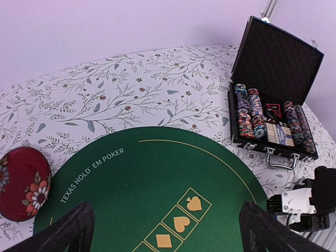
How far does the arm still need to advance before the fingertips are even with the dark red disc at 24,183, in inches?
4.9 in

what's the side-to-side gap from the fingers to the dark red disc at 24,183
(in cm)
28.5 cm to the left

